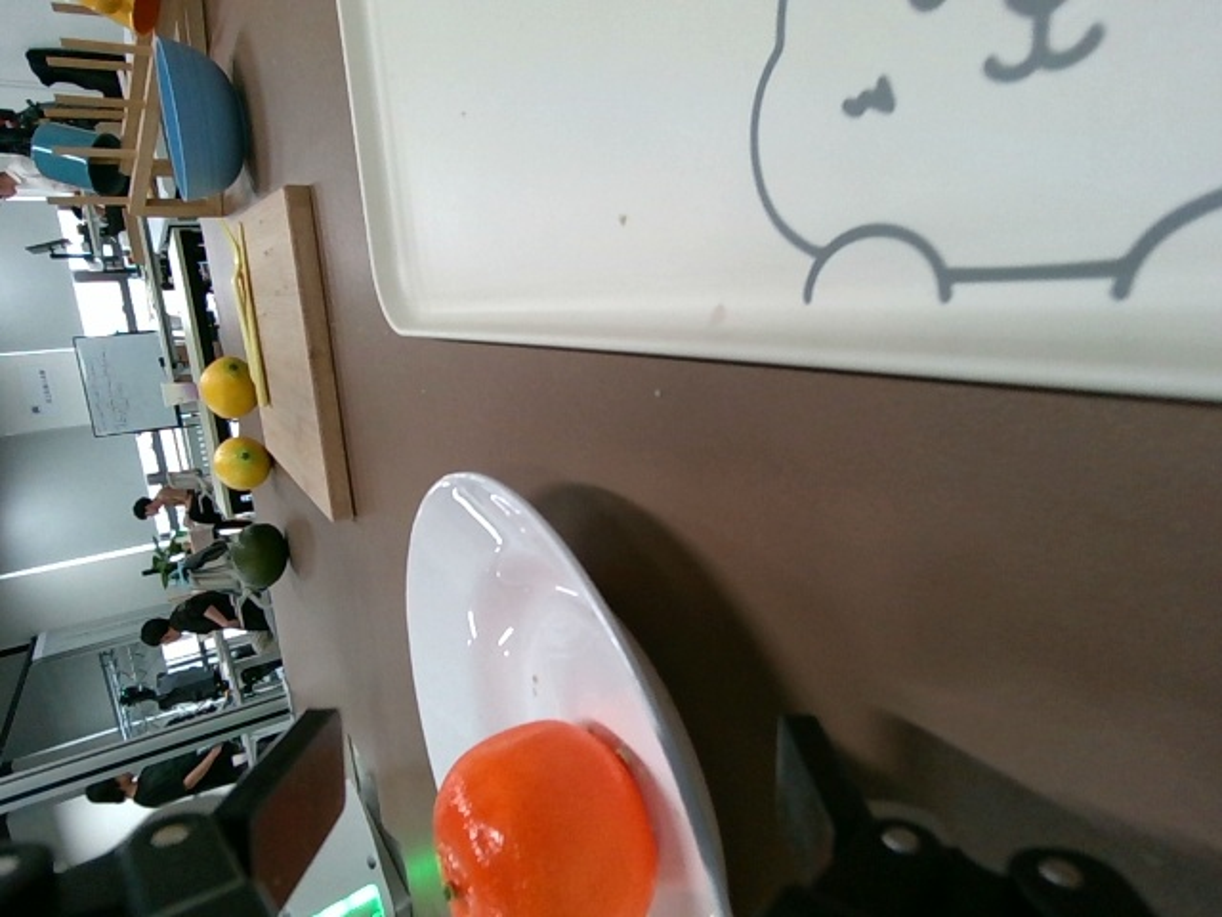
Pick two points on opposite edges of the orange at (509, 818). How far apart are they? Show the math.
Actual size ≈ 6.4 cm
Endpoints: (434, 818), (648, 818)
Size in the image = 648 − 434 = 214 px
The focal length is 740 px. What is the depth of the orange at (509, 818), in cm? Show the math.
Depth = focal length × actual size / size in the image = 740 × 6.4 / 214 = 22.1 cm
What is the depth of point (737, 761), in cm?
19.1
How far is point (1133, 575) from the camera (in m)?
0.10
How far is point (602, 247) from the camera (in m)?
0.20
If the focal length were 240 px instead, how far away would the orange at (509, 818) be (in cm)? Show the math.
Depth = focal length × actual size / size in the image = 240 × 6.4 / 214 = 7.2 cm
